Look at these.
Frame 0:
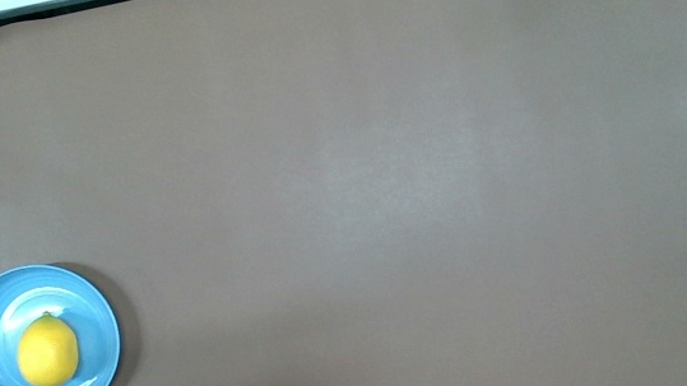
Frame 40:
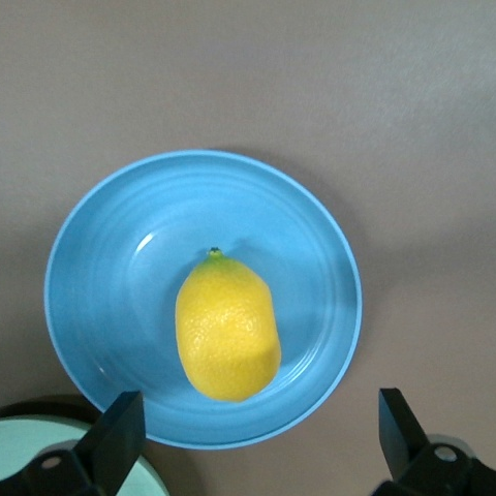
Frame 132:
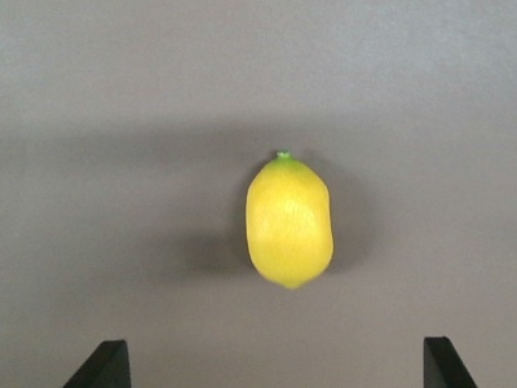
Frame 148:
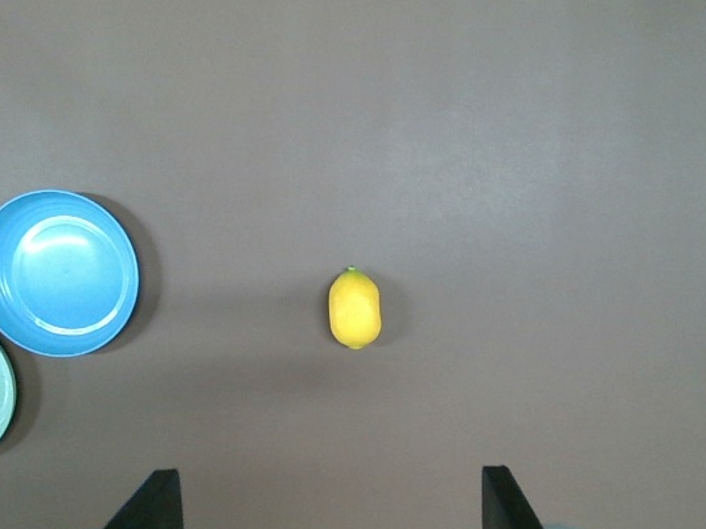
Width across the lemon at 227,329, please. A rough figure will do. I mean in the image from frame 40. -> Something like 0.06 m.
